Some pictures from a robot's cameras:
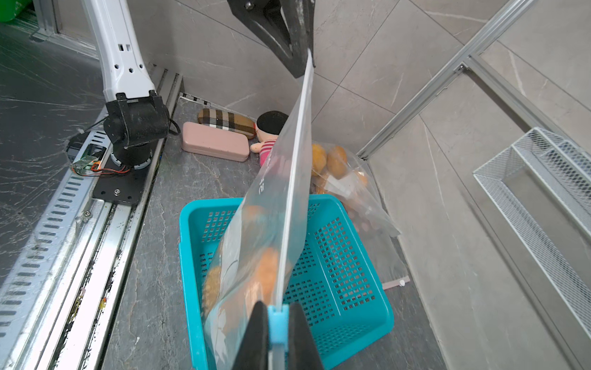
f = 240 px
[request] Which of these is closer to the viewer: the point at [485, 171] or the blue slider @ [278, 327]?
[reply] blue slider @ [278, 327]
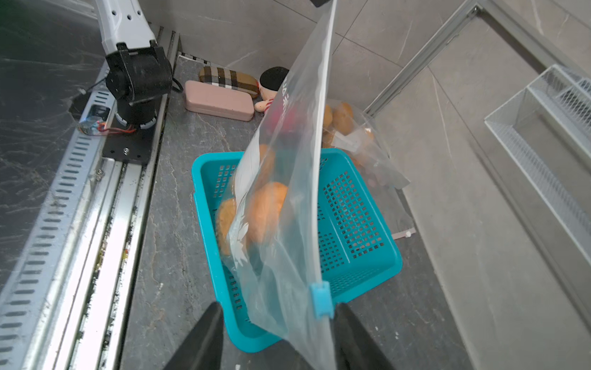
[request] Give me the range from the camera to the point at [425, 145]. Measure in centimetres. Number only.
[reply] 77.5
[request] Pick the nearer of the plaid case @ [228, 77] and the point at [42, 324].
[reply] point at [42, 324]
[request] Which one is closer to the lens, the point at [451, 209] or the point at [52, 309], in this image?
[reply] point at [52, 309]
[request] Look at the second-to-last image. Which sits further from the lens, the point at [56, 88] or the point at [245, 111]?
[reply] point at [245, 111]
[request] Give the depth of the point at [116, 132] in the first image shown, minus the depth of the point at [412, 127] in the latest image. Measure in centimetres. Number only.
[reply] -47.1
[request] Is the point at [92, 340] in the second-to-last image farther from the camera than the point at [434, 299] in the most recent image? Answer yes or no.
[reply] No
